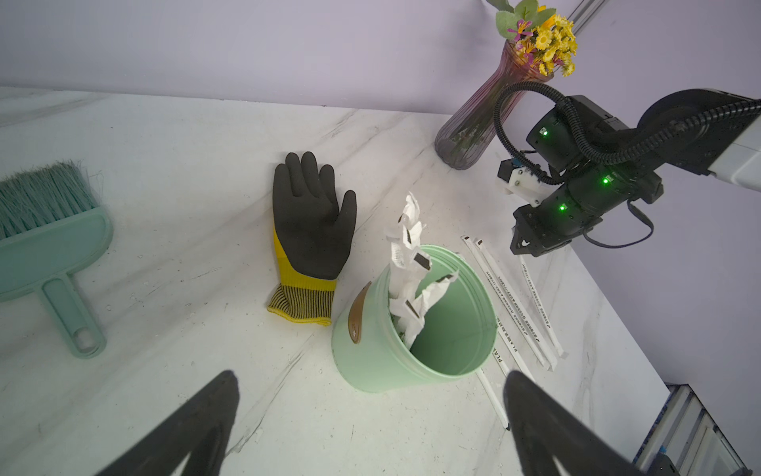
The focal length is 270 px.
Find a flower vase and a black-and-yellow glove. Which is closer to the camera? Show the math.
Flower vase: pixel (466, 134), depth ≈ 53.4 cm
Black-and-yellow glove: pixel (313, 229), depth ≈ 36.4 cm
Compare the depths: 36.4 < 53.4
Answer: black-and-yellow glove
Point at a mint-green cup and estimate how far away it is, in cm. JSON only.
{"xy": [463, 346], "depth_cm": 24.9}
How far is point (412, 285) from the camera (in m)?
0.160
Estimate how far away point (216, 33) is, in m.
0.372
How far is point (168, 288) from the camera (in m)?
0.281
